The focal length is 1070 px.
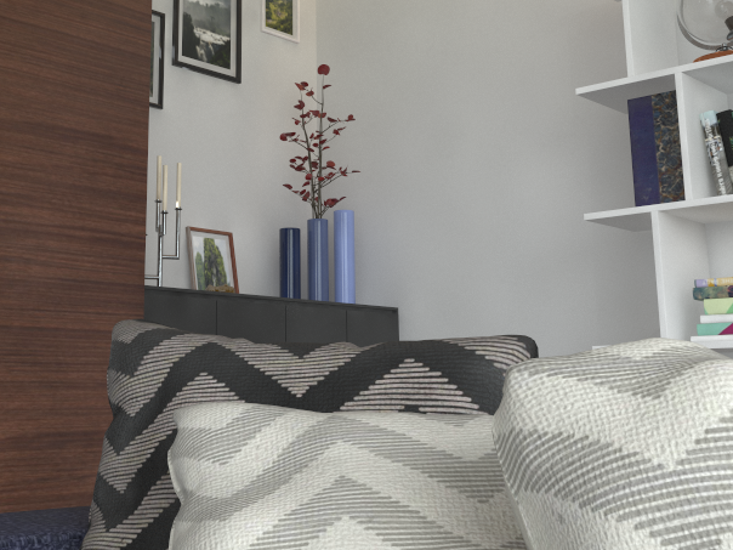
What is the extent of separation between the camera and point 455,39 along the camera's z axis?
369cm

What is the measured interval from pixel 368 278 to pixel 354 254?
0.36 feet

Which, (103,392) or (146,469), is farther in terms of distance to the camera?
(103,392)

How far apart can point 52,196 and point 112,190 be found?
0.19 meters

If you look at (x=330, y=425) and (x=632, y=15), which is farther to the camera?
(x=632, y=15)

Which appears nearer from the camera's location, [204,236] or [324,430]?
[324,430]

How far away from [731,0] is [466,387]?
219cm

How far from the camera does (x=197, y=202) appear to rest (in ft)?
11.8

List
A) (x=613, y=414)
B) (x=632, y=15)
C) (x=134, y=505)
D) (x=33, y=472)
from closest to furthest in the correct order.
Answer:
1. (x=613, y=414)
2. (x=134, y=505)
3. (x=33, y=472)
4. (x=632, y=15)

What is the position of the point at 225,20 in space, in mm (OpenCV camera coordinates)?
(-505, -910, 3749)

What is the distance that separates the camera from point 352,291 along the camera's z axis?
3780 mm

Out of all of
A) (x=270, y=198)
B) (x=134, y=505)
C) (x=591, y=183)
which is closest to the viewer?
(x=134, y=505)

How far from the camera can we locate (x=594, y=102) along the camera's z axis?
3333 millimetres

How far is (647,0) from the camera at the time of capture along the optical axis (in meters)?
3.03

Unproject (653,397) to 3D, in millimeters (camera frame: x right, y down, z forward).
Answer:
(151, 64, 587)

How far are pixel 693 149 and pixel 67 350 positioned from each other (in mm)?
1682

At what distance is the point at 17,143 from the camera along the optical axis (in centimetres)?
257

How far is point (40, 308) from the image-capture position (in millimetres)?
2591

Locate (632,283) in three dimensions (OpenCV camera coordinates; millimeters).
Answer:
(780, 21, 3218)

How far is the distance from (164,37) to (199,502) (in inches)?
117

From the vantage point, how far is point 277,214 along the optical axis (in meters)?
3.88

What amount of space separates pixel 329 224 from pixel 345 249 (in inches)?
10.0

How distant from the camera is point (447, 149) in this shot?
12.1ft
